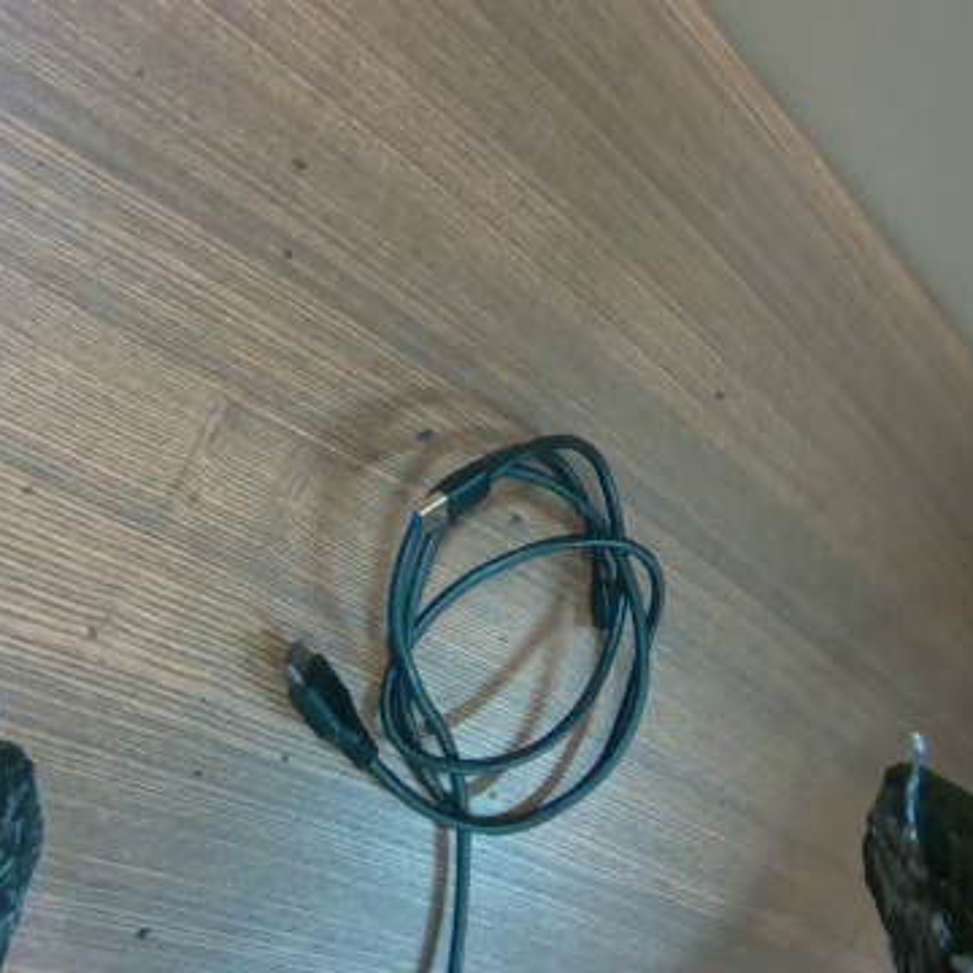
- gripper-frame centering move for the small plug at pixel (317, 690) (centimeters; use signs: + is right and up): [-5.2, -12.6]
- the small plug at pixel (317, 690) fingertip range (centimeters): 22.1
